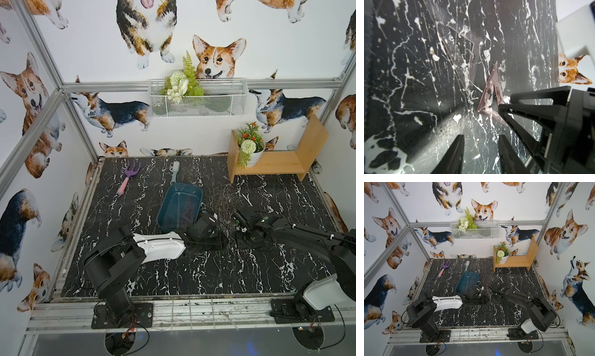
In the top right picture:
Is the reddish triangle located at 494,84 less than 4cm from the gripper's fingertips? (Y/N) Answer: N
